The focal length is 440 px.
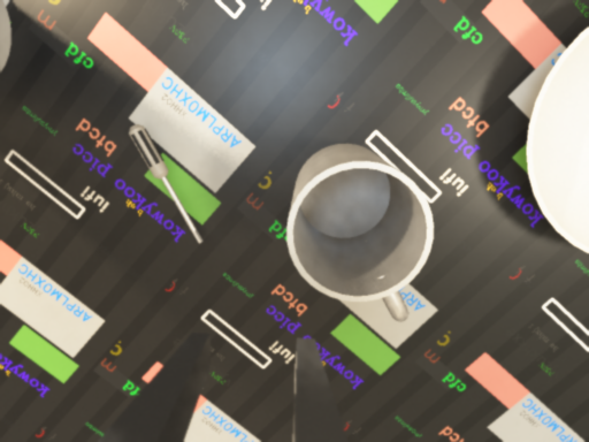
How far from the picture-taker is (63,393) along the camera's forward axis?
36.9cm

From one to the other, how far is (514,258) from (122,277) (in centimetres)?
29.8

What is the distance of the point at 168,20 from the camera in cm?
29.3

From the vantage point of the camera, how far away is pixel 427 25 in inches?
11.33

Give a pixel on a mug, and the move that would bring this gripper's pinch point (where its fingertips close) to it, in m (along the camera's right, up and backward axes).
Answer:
(358,227), offset (0.057, 0.029, -0.205)

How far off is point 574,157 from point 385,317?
0.174 metres

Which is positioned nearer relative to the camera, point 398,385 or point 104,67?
point 104,67

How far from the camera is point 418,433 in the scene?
365 mm

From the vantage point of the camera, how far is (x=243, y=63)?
298 millimetres

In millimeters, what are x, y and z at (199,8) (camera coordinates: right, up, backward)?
(-63, 141, -290)

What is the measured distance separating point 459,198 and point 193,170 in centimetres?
19.3

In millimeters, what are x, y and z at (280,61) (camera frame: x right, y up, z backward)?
(-10, 108, -297)

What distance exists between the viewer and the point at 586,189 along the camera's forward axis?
0.306 m

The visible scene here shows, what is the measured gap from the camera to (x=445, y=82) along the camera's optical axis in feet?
0.971

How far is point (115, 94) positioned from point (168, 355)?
8.04 inches

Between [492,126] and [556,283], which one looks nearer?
[492,126]

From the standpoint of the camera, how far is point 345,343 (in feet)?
1.140

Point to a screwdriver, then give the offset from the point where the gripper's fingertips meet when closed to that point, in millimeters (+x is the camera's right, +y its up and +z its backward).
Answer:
[158, 167], offset (-84, 71, -192)
